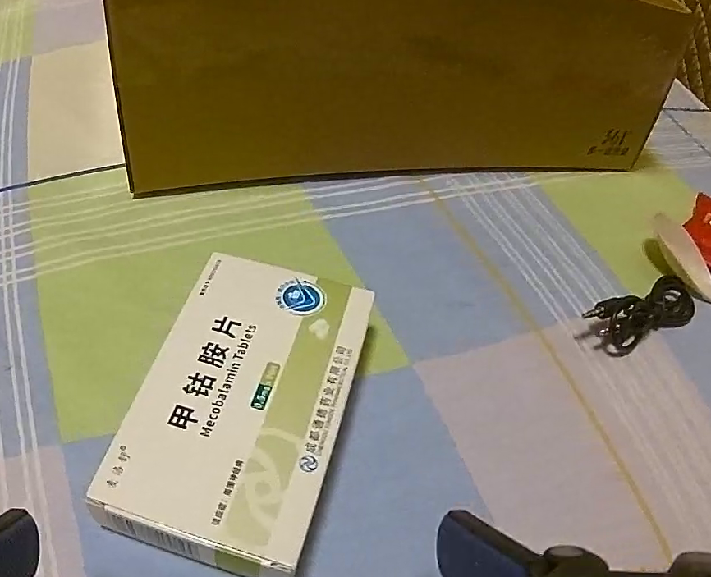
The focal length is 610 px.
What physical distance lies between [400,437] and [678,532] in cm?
13.0

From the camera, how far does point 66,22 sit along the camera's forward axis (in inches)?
17.08

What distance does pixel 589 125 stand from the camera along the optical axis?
0.35 m

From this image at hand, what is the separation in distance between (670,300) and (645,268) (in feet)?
0.09

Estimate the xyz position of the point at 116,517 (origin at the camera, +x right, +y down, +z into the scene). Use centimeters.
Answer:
(-7.2, 7.0, 16.7)

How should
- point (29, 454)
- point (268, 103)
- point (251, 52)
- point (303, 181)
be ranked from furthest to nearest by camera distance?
1. point (303, 181)
2. point (268, 103)
3. point (251, 52)
4. point (29, 454)

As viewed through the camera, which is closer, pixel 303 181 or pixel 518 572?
pixel 518 572

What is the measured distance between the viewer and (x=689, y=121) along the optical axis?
0.48 meters

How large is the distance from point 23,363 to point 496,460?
0.641 ft

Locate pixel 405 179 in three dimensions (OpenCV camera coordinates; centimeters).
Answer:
(2.9, -6.2, 34.2)

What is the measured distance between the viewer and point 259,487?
7.09 inches

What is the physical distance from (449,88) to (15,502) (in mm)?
275

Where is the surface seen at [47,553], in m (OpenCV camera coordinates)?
(-0.102, 0.089, 0.173)

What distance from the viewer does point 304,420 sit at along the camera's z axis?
0.655 feet

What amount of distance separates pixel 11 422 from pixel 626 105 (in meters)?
0.37

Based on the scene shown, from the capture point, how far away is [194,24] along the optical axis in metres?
0.24

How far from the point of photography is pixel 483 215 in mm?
331

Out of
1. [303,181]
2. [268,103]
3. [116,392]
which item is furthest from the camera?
[303,181]

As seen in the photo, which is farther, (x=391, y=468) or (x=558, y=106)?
(x=558, y=106)

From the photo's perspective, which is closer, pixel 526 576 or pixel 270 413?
pixel 526 576

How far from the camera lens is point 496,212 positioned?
0.34 metres

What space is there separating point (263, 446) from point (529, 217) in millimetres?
216

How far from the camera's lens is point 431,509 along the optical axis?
0.692 feet
